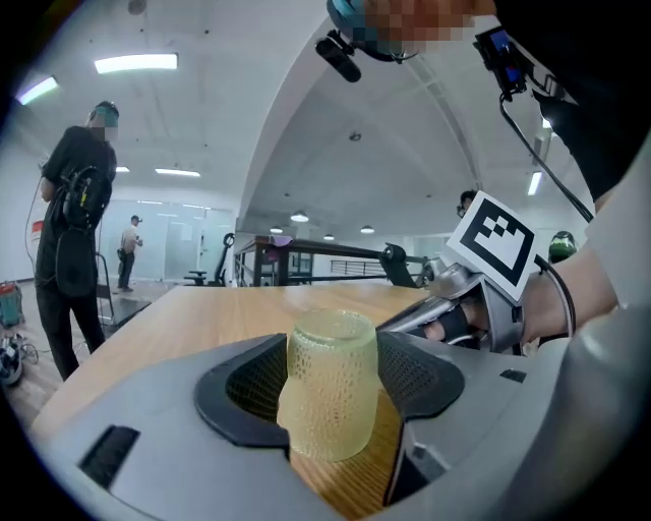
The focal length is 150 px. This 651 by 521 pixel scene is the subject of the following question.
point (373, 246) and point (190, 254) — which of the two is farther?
point (373, 246)

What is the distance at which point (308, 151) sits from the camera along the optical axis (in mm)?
2767

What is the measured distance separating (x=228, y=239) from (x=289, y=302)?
5.978ft

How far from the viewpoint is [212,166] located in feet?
11.236

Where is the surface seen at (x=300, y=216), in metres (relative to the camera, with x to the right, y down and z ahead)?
(-0.856, -1.298, 4.425)

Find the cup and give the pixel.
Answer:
(331, 382)

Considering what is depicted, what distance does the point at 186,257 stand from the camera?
138.61 inches

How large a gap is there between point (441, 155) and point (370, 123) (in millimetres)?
1689

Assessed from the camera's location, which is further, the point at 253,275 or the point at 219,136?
the point at 219,136

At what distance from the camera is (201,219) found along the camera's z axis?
3.828m

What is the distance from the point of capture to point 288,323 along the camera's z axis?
334mm

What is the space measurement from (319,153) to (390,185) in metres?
2.042

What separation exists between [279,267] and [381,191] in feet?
13.510

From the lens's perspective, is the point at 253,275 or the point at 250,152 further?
the point at 250,152

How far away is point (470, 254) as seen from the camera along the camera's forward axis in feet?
0.282

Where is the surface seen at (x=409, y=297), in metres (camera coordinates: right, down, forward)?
(0.379, 0.179, 0.670)

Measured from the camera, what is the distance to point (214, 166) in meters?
3.453

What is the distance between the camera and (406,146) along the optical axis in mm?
2408
